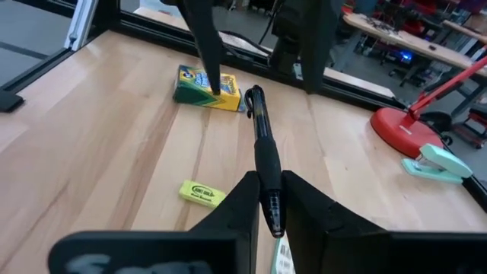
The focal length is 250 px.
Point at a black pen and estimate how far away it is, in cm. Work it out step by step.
Location: (268, 163)
Endpoints: (255, 163), (279, 159)
Apparent size = √((279 - 255)² + (163 - 159)²) = 24 px
True size ≈ 1.0 cm
Depth = focal length × true size / apparent size = 250 × 1.0 / 24 = 10.4 cm
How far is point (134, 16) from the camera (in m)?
0.498
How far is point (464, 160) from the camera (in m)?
2.487
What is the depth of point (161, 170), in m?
0.279
